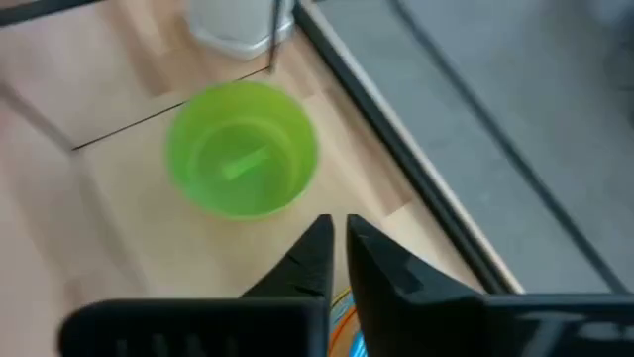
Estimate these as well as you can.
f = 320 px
Camera-to-spot at pixel 576,77 range?
Roughly 178 cm from the viewpoint.

What's the camera's distance to the spot at pixel 273,219?
Close to 29 cm.

Can you tell how much farther the camera is from the spot at pixel 414,42 than from the spot at pixel 53,109?
Looks like 130 cm.

